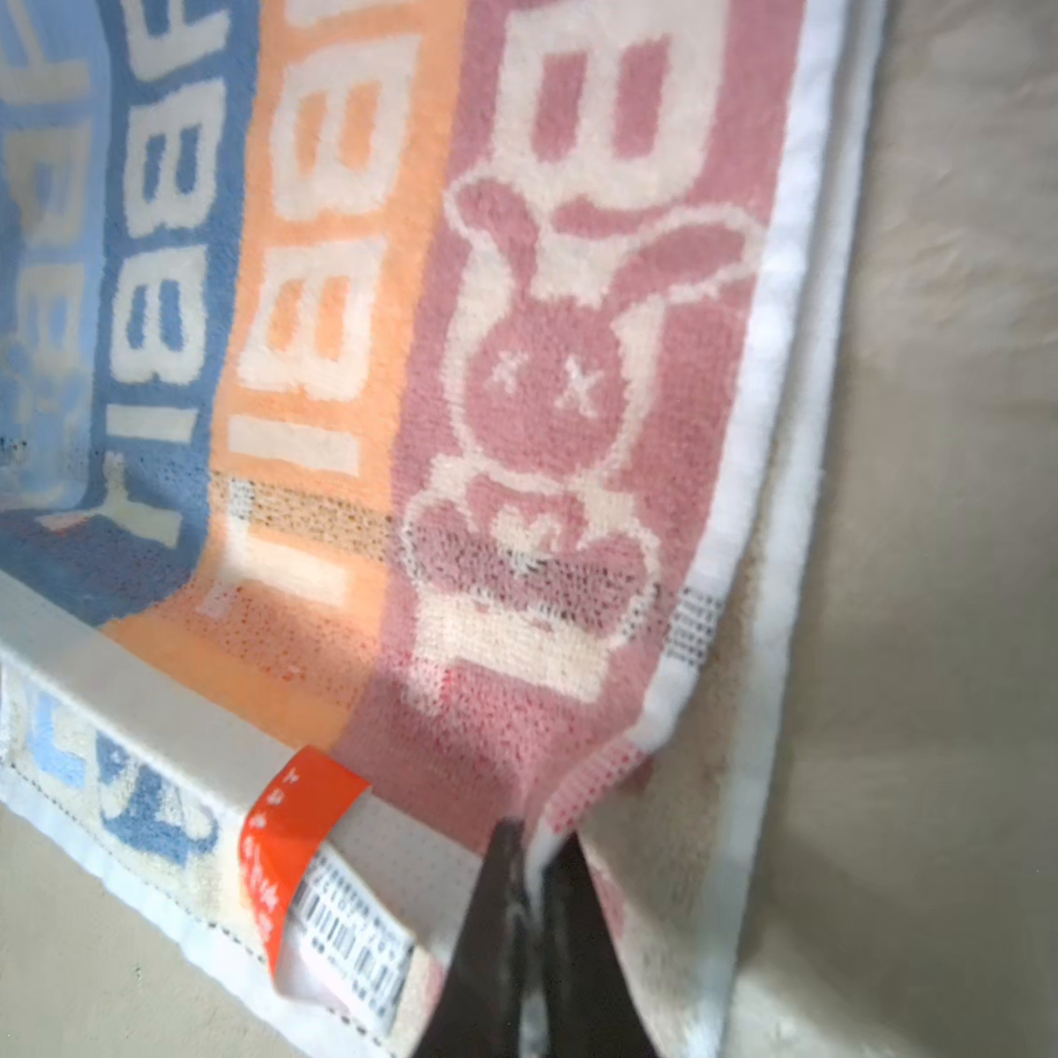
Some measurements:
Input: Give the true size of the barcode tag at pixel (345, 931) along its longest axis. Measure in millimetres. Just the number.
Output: 23
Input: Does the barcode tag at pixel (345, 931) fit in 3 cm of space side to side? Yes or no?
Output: Yes
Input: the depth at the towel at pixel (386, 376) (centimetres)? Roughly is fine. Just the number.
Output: 12
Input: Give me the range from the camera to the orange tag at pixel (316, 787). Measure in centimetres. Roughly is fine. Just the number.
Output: 11
